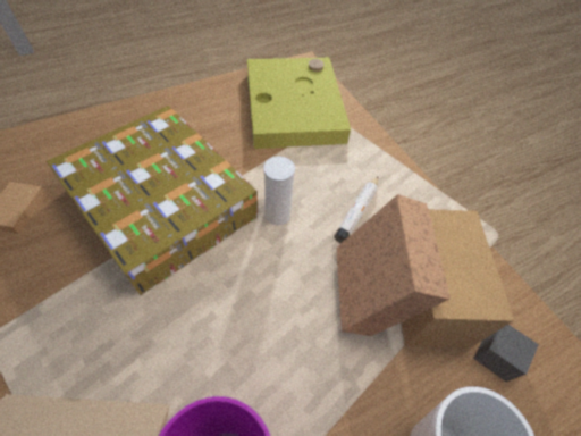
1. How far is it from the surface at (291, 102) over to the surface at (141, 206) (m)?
0.262 m.
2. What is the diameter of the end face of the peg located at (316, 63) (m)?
0.024 m.
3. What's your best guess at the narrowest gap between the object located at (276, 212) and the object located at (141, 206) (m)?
0.008 m.
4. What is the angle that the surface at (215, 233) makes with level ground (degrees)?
90 degrees.
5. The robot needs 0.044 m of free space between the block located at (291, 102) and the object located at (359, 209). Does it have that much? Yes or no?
Yes.
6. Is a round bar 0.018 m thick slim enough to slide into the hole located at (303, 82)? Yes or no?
Yes.
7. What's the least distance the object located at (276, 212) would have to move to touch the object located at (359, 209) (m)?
0.057 m.
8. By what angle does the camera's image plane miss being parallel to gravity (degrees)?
55 degrees.
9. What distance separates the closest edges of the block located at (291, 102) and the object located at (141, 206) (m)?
0.068 m.
